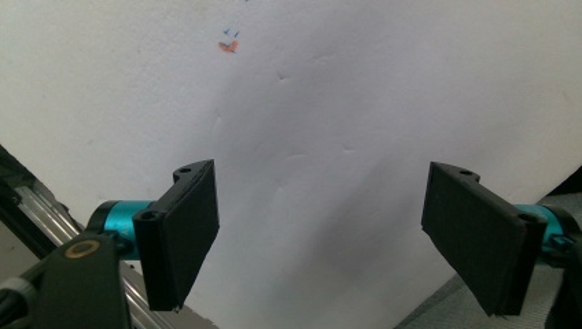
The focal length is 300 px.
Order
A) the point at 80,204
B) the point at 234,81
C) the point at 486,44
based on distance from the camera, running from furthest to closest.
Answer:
1. the point at 80,204
2. the point at 234,81
3. the point at 486,44

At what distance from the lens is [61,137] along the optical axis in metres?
0.162

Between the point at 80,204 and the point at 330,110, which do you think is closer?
the point at 330,110

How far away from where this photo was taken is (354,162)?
0.432ft

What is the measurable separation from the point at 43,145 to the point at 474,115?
217 millimetres

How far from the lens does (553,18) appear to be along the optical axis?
109mm

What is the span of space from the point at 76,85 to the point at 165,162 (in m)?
0.064

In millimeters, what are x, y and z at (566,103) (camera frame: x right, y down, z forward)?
(104, -23, 112)

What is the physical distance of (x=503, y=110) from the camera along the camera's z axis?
0.382 feet

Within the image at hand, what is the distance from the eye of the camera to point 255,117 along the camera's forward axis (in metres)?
0.138

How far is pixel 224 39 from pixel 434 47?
0.090 metres

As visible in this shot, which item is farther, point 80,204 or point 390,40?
point 80,204

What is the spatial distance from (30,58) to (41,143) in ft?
0.149

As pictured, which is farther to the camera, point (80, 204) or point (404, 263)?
point (80, 204)

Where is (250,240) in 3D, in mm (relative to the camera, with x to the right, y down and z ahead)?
(-20, 38, 148)

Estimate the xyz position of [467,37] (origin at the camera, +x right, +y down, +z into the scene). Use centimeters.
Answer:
(6.9, -5.0, 11.5)

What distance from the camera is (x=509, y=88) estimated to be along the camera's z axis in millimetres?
115

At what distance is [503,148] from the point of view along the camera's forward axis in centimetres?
11.8

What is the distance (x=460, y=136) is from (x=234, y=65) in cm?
10.2

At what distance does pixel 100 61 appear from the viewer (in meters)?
0.150

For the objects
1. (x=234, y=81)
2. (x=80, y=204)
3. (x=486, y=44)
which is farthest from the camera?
(x=80, y=204)

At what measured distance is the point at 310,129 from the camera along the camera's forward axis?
133 mm

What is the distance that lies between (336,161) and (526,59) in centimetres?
8.2
